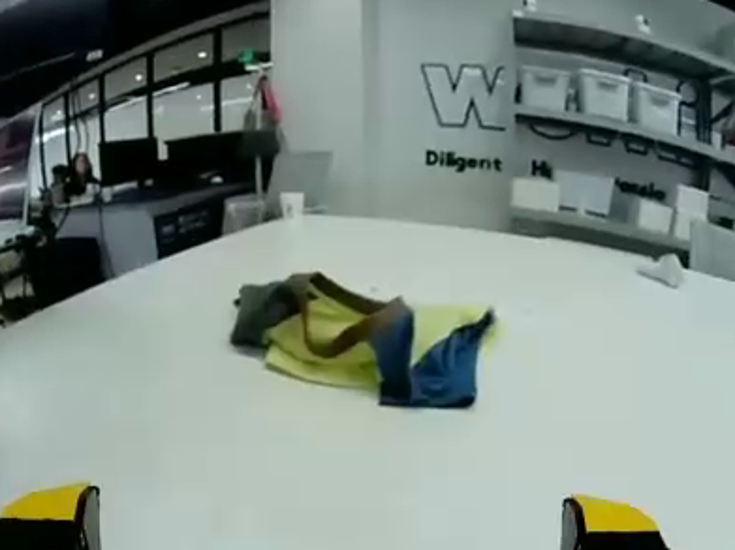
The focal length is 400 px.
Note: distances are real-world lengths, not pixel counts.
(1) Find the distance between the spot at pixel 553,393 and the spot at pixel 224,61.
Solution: 408 cm
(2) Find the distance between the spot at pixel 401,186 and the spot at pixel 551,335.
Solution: 241 cm
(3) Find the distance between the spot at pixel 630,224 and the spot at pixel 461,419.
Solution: 218 cm
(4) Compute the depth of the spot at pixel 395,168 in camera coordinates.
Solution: 276 cm
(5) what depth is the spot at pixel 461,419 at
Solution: 31 cm
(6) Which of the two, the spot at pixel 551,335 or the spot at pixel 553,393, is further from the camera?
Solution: The spot at pixel 551,335
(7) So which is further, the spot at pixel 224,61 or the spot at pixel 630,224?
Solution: The spot at pixel 224,61
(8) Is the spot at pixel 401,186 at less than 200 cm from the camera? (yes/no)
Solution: No
